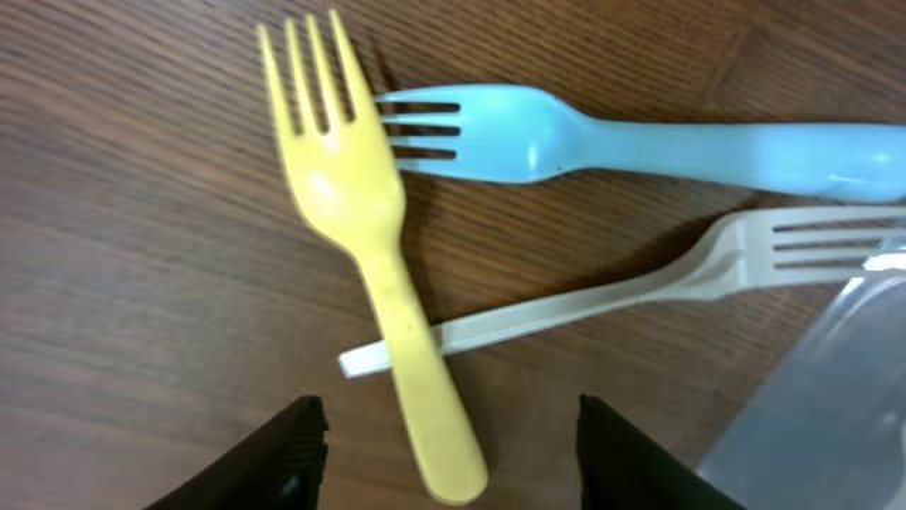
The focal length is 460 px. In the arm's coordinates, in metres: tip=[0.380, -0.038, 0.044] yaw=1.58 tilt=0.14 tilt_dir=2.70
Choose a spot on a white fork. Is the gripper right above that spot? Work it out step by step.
White fork: at (750, 255)
Going straight down, the gripper lands at: (440, 307)
Error right in the image ≈ 0.096 m
Error up in the image ≈ 0.018 m
Image right, in the arm's axes = (cos(yaw), sin(yaw)) = (cos(1.58), sin(1.58)) = (-0.009, 1.000)
Image up, in the arm's axes = (-sin(yaw), cos(yaw)) = (-1.000, -0.009)
Move = error right * image right + error up * image up = 0.096 * (-0.009, 1.000) + 0.018 * (-1.000, -0.009) = (-0.019, 0.096) m
Target = tip + move = (0.380, -0.038) + (-0.019, 0.096) = (0.361, 0.058) m
Length of the move = sqrt((-0.019)^2 + 0.096^2) = 0.098 m
Lined up (within 0.02 m)? 0.098 >= 0.02, so no
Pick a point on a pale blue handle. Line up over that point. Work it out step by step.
Pale blue handle: at (838, 162)
Going straight down, the gripper lands at: (440, 307)
Error right in the image ≈ 0.113 m
Error up in the image ≈ 0.048 m
Image right, in the arm's axes = (cos(yaw), sin(yaw)) = (cos(1.58), sin(1.58)) = (-0.009, 1.000)
Image up, in the arm's axes = (-sin(yaw), cos(yaw)) = (-1.000, -0.009)
Move = error right * image right + error up * image up = 0.113 * (-0.009, 1.000) + 0.048 * (-1.000, -0.009) = (-0.049, 0.113) m
Target = tip + move = (0.380, -0.038) + (-0.049, 0.113) = (0.331, 0.075) m
Length of the move = sqrt((-0.049)^2 + 0.113^2) = 0.123 m
Lined up to begin with (within 0.02 m)? 0.123 >= 0.02, so no
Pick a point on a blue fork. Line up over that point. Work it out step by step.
Blue fork: at (527, 140)
Going straight down, the gripper lands at: (440, 307)
Error right in the image ≈ 0.023 m
Error up in the image ≈ 0.053 m
Image right, in the arm's axes = (cos(yaw), sin(yaw)) = (cos(1.58), sin(1.58)) = (-0.009, 1.000)
Image up, in the arm's axes = (-sin(yaw), cos(yaw)) = (-1.000, -0.009)
Move = error right * image right + error up * image up = 0.023 * (-0.009, 1.000) + 0.053 * (-1.000, -0.009) = (-0.053, 0.023) m
Target = tip + move = (0.380, -0.038) + (-0.053, 0.023) = (0.327, -0.015) m
Length of the move = sqrt((-0.053)^2 + 0.023^2) = 0.058 m
Lined up to begin with (within 0.02 m)? 0.058 >= 0.02, so no
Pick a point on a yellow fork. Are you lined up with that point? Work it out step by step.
Yellow fork: at (337, 157)
Going straight down, the gripper lands at: (440, 307)
Error right in the image ≈ -0.026 m
Error up in the image ≈ 0.050 m
Image right, in the arm's axes = (cos(yaw), sin(yaw)) = (cos(1.58), sin(1.58)) = (-0.009, 1.000)
Image up, in the arm's axes = (-sin(yaw), cos(yaw)) = (-1.000, -0.009)
Move = error right * image right + error up * image up = -0.026 * (-0.009, 1.000) + 0.050 * (-1.000, -0.009) = (-0.050, -0.026) m
Target = tip + move = (0.380, -0.038) + (-0.050, -0.026) = (0.330, -0.064) m
Length of the move = sqrt((-0.050)^2 + (-0.026)^2) = 0.056 m
Lined up (within 0.02 m)? 0.056 >= 0.02, so no
